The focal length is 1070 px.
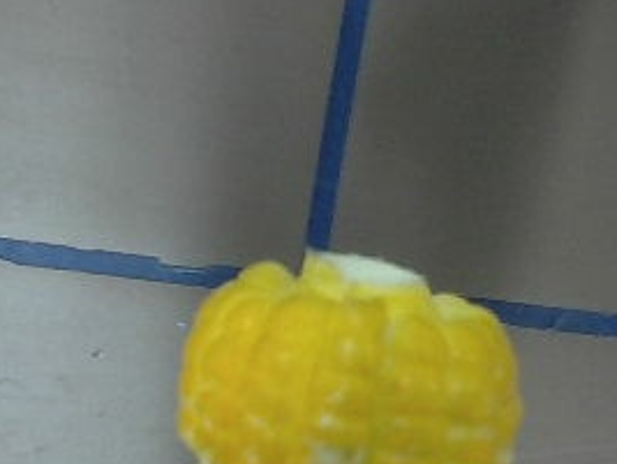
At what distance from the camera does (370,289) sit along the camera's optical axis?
146 mm

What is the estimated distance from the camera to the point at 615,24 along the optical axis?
1.431 feet

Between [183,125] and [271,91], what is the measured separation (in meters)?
0.038

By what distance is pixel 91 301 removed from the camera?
44.6 cm

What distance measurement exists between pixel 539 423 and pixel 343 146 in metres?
0.148

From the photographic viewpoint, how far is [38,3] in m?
0.420

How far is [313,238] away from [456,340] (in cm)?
30.5

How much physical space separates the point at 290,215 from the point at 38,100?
11.3 centimetres

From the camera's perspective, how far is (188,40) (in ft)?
1.399

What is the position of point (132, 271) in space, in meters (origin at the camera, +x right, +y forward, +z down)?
(-0.073, 0.444, 0.016)

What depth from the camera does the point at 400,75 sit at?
17.12 inches

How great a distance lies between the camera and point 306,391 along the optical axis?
13.5cm

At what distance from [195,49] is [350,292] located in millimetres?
298

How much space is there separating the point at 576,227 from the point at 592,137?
0.125 ft

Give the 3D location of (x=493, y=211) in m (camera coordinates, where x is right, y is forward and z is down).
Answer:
(0.076, 0.449, -0.009)

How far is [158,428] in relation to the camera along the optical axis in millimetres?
459

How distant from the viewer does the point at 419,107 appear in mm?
438

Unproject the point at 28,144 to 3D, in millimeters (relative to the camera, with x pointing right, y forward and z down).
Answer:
(-114, 431, -36)
